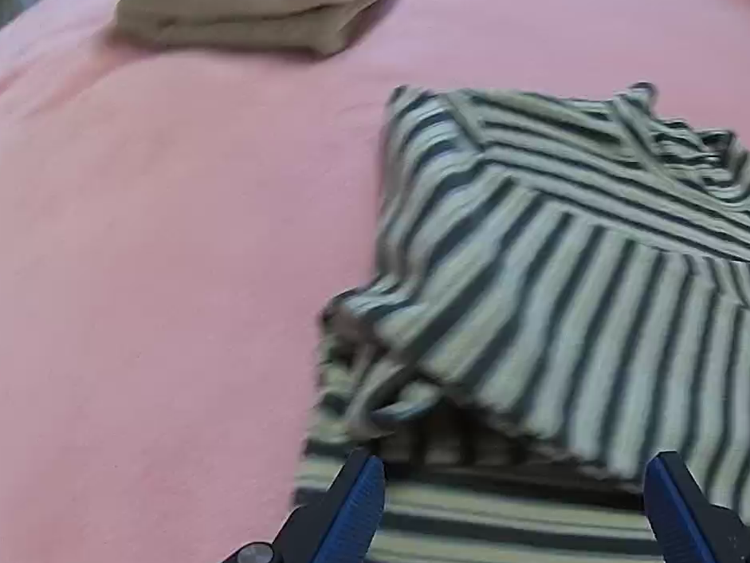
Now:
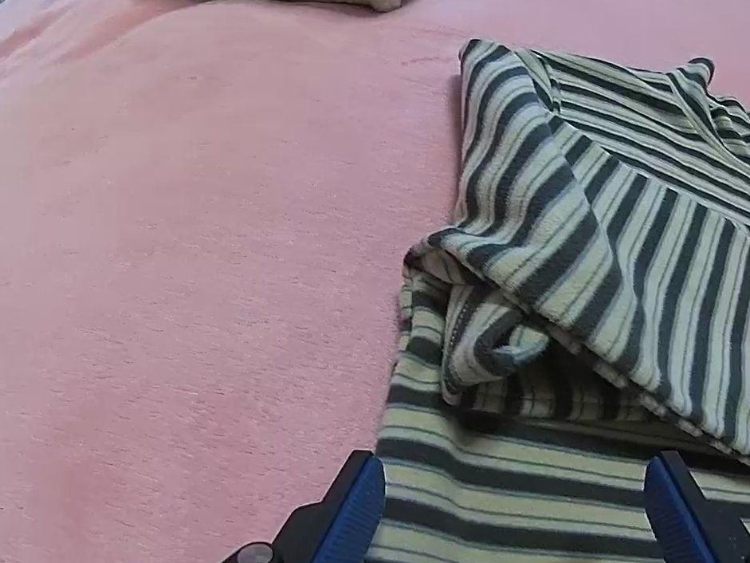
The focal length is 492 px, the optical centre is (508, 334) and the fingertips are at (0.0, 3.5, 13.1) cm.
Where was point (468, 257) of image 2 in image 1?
[363, 318]
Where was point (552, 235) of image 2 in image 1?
[443, 292]
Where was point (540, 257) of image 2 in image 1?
[428, 315]
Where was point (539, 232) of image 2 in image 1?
[431, 289]
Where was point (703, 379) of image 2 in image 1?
[615, 420]
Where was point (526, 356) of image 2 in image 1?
[410, 414]
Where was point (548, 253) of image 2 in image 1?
[437, 311]
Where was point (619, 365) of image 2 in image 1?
[512, 416]
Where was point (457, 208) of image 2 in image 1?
[372, 264]
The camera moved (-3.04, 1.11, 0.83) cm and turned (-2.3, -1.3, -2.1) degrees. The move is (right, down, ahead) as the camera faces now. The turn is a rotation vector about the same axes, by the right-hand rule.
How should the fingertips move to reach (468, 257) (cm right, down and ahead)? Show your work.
Same point in image 1: (363, 318)
Lens distortion: small
With the camera's turn undone = (363, 318) rotated by (2.3, 1.3, 2.1) degrees = (376, 293)
Shift in x = 376 − 468 = -92 px
Pixels from centre = 376 − 508 = -132 px
Depth = (focal length × move right − pixels from centre × move ahead) ÷ shift = (492 × (-3.04) − (-132) × 0.83) ÷ (-92) = (-1495.68 − (-109.56)) ÷ (-92) = -1386.12 ÷ (-92) = 15.1 cm
Right of the camera = (x − centre x) × depth ÷ focal length = (468 − 508) × 15.1 ÷ 492 = -1.2 cm
Down from the camera = (y − centre y) × depth ÷ focal length = (257 − 334) × 15.1 ÷ 492 = -2.4 cm
Offset = (right, down, depth) − fingertips = (-1.2, -2.4, 15.1) − (0.0, 3.5, 13.1) = (-1.2, -5.9, 2.0) cm
Between the fingers? no
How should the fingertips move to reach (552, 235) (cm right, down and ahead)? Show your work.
Same point in image 1: (443, 292)
Lens distortion: small
With the camera's turn undone = (443, 292) rotated by (2.3, 1.3, 2.1) degrees = (456, 270)
Shift in x = 456 − 552 = -96 px
Pixels from centre = 456 − 508 = -52 px
Depth = (focal length × move right − pixels from centre × move ahead) ÷ shift = (492 × (-3.04) − (-52) × 0.83) ÷ (-96) = (-1495.68 − (-43.16)) ÷ (-96) = -1452.52 ÷ (-96) = 15.1 cm
Right of the camera = (x − centre x) × depth ÷ focal length = (552 − 508) × 15.1 ÷ 492 = 1.4 cm
Down from the camera = (y − centre y) × depth ÷ focal length = (235 − 334) × 15.1 ÷ 492 = -3.0 cm
Offset = (right, down, depth) − fingertips = (1.4, -3.0, 15.1) − (0.0, 3.5, 13.1) = (1.4, -6.5, 2.0) cm
Between the fingers? no
